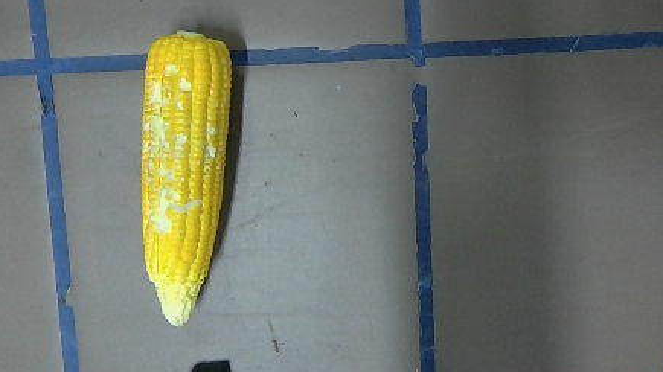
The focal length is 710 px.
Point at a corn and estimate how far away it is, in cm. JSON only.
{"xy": [189, 66], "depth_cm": 40.7}
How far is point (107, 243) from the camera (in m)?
0.466
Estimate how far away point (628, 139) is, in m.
0.465
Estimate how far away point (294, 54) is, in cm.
45.4
